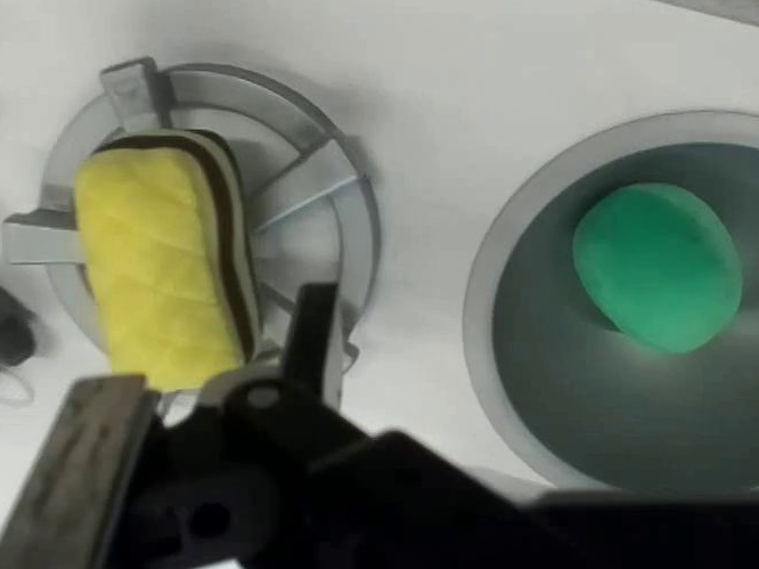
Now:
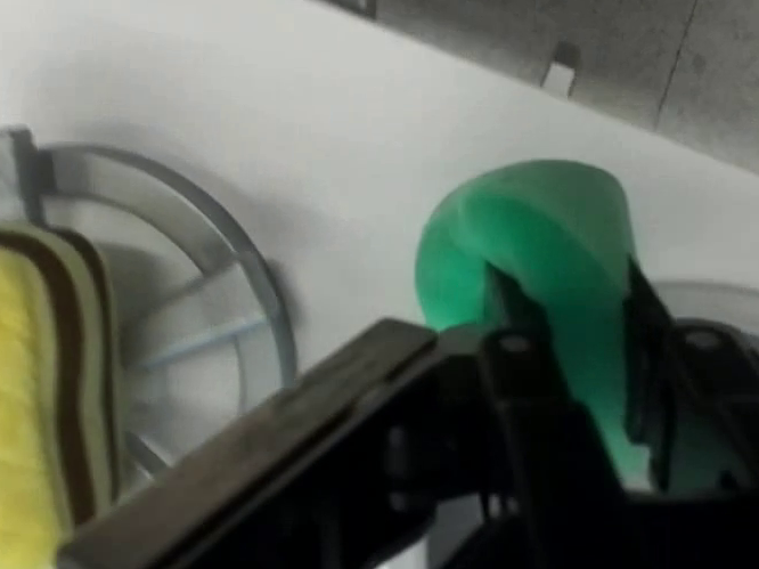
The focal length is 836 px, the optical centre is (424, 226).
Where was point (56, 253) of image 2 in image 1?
[204, 146]
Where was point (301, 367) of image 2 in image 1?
[382, 217]
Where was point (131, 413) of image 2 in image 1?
[258, 264]
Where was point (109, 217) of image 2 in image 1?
[221, 118]
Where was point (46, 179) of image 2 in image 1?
[169, 95]
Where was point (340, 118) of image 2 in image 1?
[391, 15]
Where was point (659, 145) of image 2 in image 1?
[646, 4]
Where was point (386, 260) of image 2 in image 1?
[441, 124]
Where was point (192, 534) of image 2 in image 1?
on the gripper
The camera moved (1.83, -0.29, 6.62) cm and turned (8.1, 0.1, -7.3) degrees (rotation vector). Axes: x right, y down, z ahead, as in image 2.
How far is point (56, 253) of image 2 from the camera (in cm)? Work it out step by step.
Same point in image 1: (204, 146)
Lens distortion: small
Corrected for the turn = (204, 146) rotated by (-8.1, -0.1, 7.3) degrees = (208, 237)
Disparity in x = 208 - 56 = 152 px
Pixels from centre = 208 - 424 = -216 px
Depth = (focal length · move right - pixels from centre · move ahead) / disparity = (836 · 1.83 - (-216) · 6.62) / 152 = (1529.88 - (-1429.92)) / 152 = 2959.8 / 152 = 19.5 cm
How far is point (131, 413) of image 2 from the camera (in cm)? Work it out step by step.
Same point in image 1: (258, 264)
Lens distortion: small
Corrected for the turn = (258, 264) rotated by (-8.1, -0.1, 7.3) degrees = (243, 362)
Disparity in x = 243 - 131 = 112 px
Pixels from centre = 243 - 424 = -181 px
Depth = (focal length · move right - pixels from centre · move ahead) / disparity = (836 · 1.83 - (-181) · 6.62) / 112 = (1529.88 - (-1198.22)) / 112 = 2728.1 / 112 = 24.4 cm
